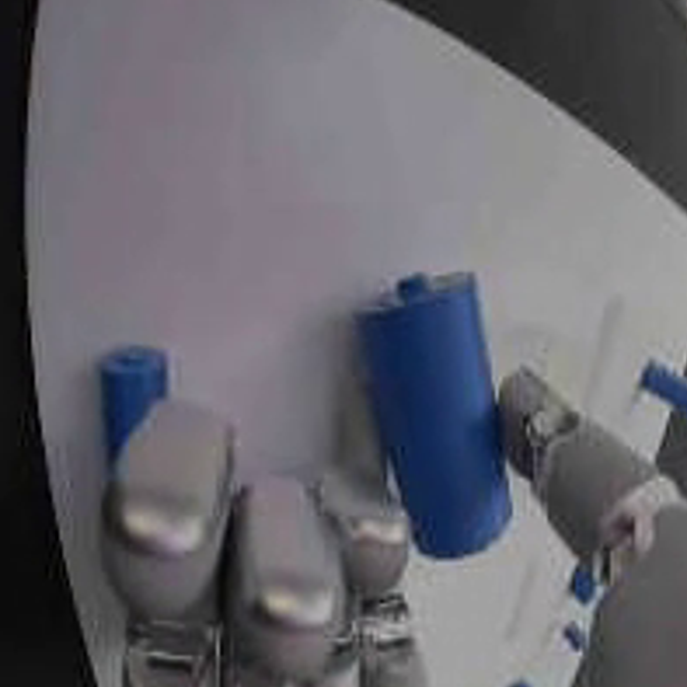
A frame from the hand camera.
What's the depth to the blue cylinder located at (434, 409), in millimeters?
Approx. 118 millimeters
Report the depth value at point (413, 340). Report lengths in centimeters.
Approx. 11.5 centimeters
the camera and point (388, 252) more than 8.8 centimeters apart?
Yes
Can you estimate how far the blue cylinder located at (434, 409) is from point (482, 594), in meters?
Approx. 0.130 meters
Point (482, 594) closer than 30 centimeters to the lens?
Yes
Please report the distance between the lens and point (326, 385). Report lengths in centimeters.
Approx. 13.1 centimeters
